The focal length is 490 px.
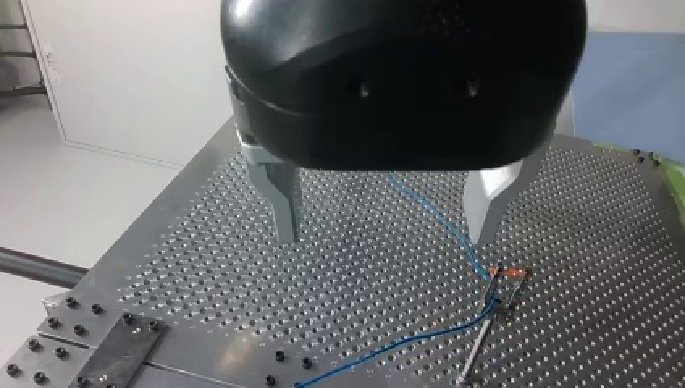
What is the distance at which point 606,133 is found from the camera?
1.03 m

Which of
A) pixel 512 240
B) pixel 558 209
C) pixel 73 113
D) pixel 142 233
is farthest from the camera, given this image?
pixel 73 113

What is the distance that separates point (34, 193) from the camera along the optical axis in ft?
5.74

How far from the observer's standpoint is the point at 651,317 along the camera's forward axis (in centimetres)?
63.1

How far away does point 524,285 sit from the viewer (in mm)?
429

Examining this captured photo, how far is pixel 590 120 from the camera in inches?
40.89

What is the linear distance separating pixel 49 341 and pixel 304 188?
396 mm

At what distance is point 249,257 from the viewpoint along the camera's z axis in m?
0.64

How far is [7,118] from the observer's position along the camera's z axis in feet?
6.88

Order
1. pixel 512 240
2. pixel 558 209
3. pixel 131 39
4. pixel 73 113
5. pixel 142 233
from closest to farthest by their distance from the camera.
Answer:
1. pixel 142 233
2. pixel 512 240
3. pixel 558 209
4. pixel 131 39
5. pixel 73 113

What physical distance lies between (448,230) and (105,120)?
5.231 feet

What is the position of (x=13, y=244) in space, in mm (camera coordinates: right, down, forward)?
(-1056, 112, 1554)

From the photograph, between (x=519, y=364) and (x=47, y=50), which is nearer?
(x=519, y=364)

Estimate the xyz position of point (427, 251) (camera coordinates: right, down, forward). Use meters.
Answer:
(0.111, 0.059, 0.687)

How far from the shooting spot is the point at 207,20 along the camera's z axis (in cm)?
151.6

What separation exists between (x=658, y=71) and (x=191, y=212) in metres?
0.89

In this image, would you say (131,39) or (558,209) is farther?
(131,39)

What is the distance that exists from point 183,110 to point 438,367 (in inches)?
58.74

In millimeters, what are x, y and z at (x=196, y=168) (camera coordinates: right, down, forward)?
(-241, -64, 780)

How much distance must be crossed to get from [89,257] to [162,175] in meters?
0.47

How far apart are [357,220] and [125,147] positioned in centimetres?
151.5

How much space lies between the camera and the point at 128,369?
1.611 ft

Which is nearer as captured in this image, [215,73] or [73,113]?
[215,73]
